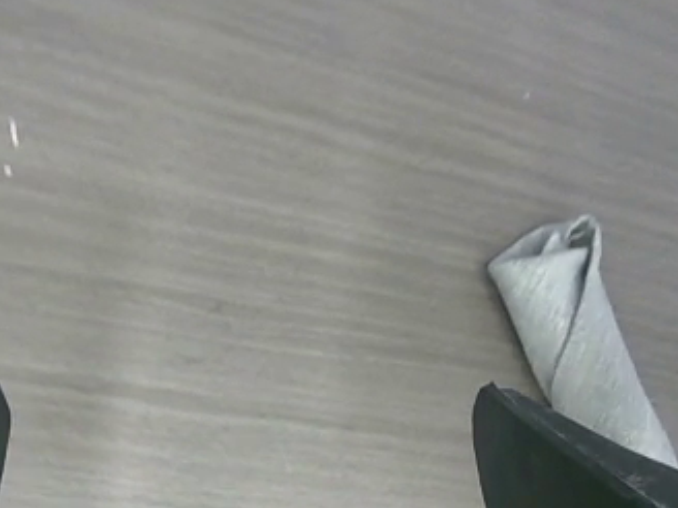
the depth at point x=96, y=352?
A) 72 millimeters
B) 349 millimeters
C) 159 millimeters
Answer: B
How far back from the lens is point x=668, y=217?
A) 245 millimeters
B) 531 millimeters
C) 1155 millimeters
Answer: B
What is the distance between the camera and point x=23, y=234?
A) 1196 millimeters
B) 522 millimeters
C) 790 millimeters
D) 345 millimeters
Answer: D
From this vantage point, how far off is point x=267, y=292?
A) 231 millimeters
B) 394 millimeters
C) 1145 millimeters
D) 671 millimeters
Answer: B
